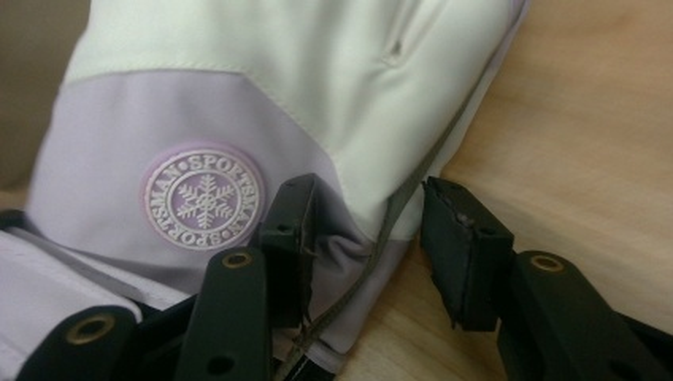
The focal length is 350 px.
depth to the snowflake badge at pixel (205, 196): 93 mm.
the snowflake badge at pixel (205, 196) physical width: 32 mm.
